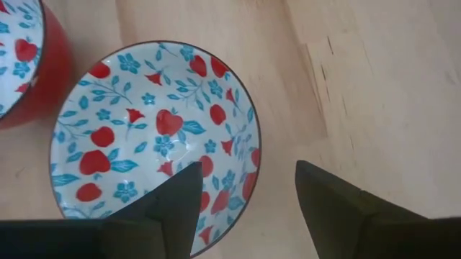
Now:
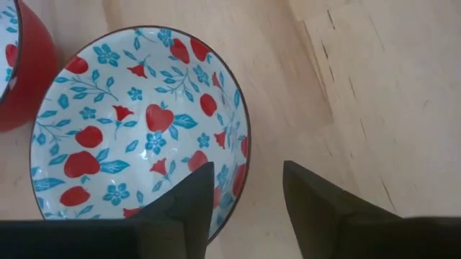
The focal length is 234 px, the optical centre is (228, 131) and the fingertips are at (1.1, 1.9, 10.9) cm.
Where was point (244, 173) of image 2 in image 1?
[254, 180]
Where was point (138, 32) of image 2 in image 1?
[162, 45]
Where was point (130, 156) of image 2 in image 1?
[138, 156]
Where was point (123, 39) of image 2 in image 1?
[146, 51]
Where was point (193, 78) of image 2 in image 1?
[206, 90]
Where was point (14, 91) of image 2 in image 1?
[35, 89]
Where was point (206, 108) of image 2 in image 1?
[215, 118]
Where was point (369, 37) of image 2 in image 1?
[363, 64]
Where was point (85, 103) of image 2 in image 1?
[102, 105]
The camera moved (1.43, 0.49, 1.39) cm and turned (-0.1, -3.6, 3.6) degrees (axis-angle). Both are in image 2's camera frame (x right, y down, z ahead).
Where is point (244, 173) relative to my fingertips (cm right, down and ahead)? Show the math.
Match in image 1: (254, 180)
Lens distortion: small
Corrected for the turn = (254, 180) rotated by (0.1, 3.6, -3.6) degrees = (272, 178)
Parallax in x = 272 - 244 = 28 px
Pixels from centre = 272 - 228 = 44 px
Depth = (focal length · move right - pixels from centre · move ahead) / parallax = (234 · 1.43 - 44 · 1.39) / 28 = (334.62 - 61.16) / 28 = 273.46 / 28 = 9.8 cm
Right of the camera = (x - centre x) · depth / focal length = (244 - 228) · 9.8 / 234 = 0.7 cm
Down from the camera = (y - centre y) · depth / focal length = (173 - 131) · 9.8 / 234 = 1.8 cm
From the fingertips = (right, down, depth) - fingertips = (0.7, 1.8, 9.8) - (1.1, 1.9, 10.9) = (-0.4, -0.1, -1.1) cm
If I closed now, would that point be between the fingertips? yes
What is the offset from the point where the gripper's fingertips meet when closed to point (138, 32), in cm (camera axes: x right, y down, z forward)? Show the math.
Match in image 1: (162, 45)
Lens distortion: small
Corrected for the turn = (162, 45) rotated by (0.1, 3.6, -3.6) degrees = (172, 50)
Parallax in x = 172 - 138 = 34 px
Pixels from centre = 172 - 228 = -56 px
Depth = (focal length · move right - pixels from centre · move ahead) / parallax = (234 · 1.43 - (-56) · 1.39) / 34 = (334.62 - (-77.84)) / 34 = 412.46 / 34 = 12.1 cm
Right of the camera = (x - centre x) · depth / focal length = (138 - 228) · 12.1 / 234 = -4.7 cm
Down from the camera = (y - centre y) · depth / focal length = (32 - 131) · 12.1 / 234 = -5.1 cm
From the fingertips = (right, down, depth) - fingertips = (-4.7, -5.1, 12.1) - (1.1, 1.9, 10.9) = (-5.8, -7.0, 1.2) cm
If I closed now, would that point be between the fingertips? no
